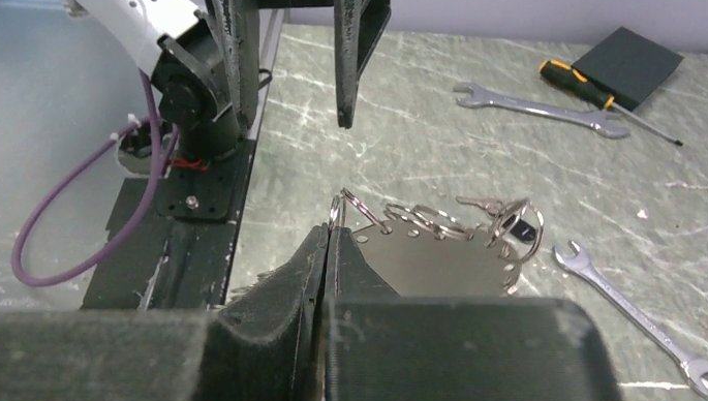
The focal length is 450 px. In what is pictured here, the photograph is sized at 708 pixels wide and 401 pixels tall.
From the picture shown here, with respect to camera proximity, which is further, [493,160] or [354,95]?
[493,160]

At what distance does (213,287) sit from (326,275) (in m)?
0.335

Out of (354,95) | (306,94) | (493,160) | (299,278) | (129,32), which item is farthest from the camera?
(306,94)

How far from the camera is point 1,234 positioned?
42.1cm

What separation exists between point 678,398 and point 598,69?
420 millimetres

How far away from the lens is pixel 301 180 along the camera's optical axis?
0.489m

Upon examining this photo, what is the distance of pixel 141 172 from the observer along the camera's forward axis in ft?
1.548

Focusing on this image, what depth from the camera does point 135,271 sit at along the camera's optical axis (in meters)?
0.406

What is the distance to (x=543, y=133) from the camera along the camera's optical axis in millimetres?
559

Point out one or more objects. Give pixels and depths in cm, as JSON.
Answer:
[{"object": "black tag", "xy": [520, 230], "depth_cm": 46.5}, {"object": "flat silvery plate", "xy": [431, 265], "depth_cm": 43.3}]

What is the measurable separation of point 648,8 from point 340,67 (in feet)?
2.410

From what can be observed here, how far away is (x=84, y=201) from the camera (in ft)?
1.473

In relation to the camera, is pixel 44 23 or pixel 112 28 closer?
pixel 112 28

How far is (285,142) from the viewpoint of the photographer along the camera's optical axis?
1.710 feet

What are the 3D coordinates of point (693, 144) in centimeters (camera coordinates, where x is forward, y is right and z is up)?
(56.9, 43.3, 7.2)

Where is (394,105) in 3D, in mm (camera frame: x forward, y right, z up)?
(572, 52, 122)

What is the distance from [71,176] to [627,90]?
680mm

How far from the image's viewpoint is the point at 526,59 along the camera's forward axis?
0.654 m
